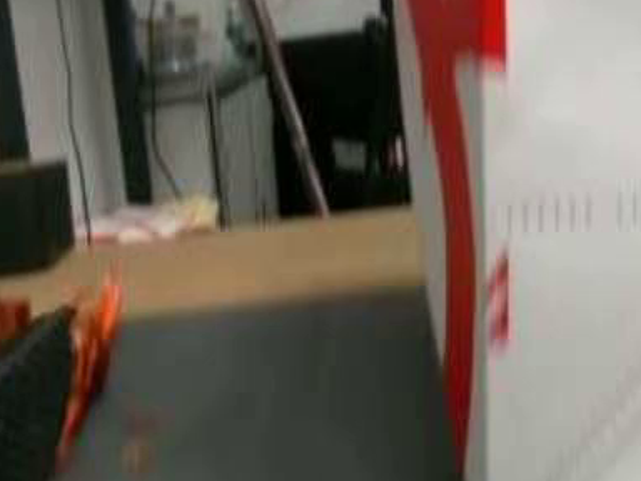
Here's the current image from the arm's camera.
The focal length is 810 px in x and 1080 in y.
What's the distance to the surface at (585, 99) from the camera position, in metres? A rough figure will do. 0.24 metres.
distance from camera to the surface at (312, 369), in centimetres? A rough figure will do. 47 centimetres.
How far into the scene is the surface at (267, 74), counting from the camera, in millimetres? 2748 millimetres.
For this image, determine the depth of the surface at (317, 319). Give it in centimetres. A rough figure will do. 55 centimetres.
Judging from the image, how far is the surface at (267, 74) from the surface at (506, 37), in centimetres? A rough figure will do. 255 centimetres.
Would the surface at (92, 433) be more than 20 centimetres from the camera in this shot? Yes.
